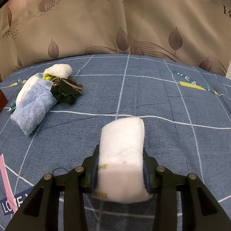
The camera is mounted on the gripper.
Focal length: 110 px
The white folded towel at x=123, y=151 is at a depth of 87 mm.
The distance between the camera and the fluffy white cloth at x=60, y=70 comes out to 202 mm.
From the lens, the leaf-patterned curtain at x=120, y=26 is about 255 mm away.
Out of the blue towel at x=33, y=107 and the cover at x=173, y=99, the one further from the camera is the cover.
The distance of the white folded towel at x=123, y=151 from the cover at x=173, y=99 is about 151 mm.
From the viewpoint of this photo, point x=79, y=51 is 344 mm away.
